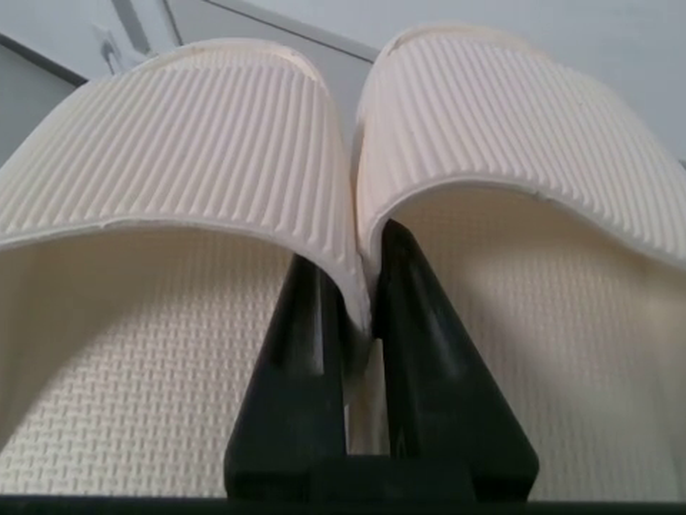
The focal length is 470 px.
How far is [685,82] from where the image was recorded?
27.9 cm

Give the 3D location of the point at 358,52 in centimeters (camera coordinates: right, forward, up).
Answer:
(1.0, 33.0, 14.6)

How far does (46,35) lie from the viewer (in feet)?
4.701

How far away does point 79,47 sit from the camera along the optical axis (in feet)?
4.484

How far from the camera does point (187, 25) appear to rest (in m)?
0.412

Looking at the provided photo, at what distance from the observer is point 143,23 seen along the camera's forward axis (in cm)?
106.1

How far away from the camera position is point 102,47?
1.258m

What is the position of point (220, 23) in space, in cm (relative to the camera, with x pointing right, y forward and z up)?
(-10.4, 38.6, 19.8)

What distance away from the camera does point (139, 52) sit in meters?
1.114

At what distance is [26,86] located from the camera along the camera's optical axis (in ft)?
5.350

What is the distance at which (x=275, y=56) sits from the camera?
0.168 meters

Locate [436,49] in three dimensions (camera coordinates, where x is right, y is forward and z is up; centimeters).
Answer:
(2.9, 14.8, 6.6)
